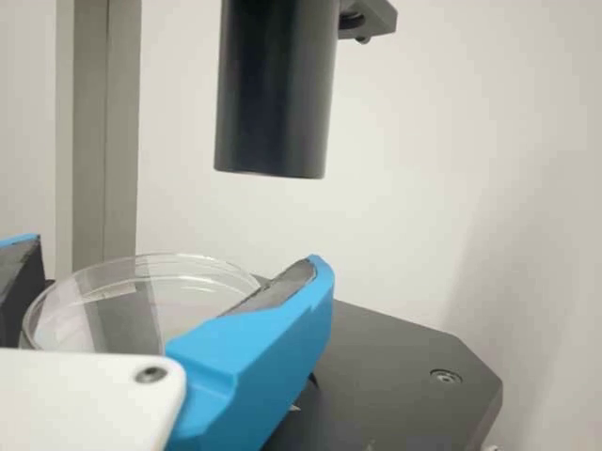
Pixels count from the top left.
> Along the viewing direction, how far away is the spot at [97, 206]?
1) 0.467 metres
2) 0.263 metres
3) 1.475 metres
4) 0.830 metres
2) 0.263 metres
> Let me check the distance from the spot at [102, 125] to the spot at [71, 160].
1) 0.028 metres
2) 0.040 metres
1) 0.028 metres
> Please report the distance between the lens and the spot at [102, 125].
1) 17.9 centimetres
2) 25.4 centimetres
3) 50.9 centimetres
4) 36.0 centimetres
2) 25.4 centimetres
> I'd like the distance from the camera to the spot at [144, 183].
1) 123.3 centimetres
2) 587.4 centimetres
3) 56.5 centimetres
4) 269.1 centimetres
3) 56.5 centimetres
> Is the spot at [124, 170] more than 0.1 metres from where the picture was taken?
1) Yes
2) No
1) Yes
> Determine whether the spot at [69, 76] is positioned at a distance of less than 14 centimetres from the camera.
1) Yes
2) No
2) No
